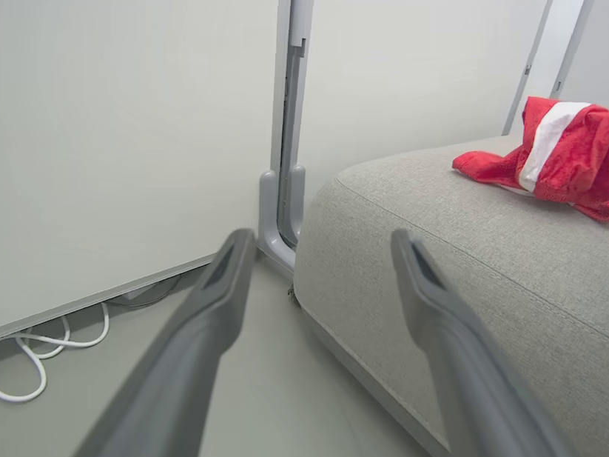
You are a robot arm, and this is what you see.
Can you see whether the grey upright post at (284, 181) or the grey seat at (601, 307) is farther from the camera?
The grey upright post

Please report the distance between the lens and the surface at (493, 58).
109.5 centimeters

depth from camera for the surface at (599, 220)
37.2 centimeters

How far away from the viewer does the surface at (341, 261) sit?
48.7 centimeters

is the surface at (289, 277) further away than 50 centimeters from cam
Yes

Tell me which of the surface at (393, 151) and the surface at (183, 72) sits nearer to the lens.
The surface at (183, 72)

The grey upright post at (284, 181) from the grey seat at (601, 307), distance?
62.7 centimeters

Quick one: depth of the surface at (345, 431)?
53.7 centimeters

